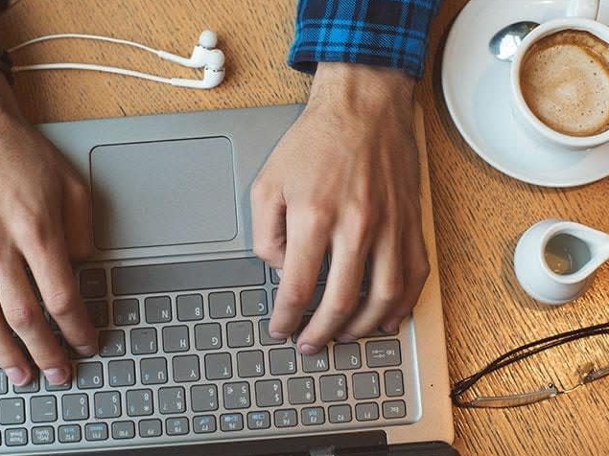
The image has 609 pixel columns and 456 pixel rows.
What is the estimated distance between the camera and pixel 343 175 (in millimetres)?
561

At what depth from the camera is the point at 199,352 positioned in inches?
22.4

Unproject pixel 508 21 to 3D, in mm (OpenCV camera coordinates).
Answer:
(165, -167, 605)

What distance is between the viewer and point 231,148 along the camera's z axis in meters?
0.59

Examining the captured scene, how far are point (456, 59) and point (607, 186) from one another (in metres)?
0.16

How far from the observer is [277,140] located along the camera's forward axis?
0.59m

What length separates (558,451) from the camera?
23.0 inches

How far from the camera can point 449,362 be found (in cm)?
59

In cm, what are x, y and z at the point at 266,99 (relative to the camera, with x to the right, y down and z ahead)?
(-3, -11, 62)

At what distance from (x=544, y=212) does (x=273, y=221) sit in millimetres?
220

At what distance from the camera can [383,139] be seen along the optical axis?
576mm

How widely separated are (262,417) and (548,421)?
0.73 ft

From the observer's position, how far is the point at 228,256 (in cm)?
58

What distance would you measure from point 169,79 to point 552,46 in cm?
30

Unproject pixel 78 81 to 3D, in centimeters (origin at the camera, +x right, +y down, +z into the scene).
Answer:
(-19, -12, 61)

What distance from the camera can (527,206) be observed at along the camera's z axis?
1.99 feet

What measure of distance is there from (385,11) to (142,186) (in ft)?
0.76

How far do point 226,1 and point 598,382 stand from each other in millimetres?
429
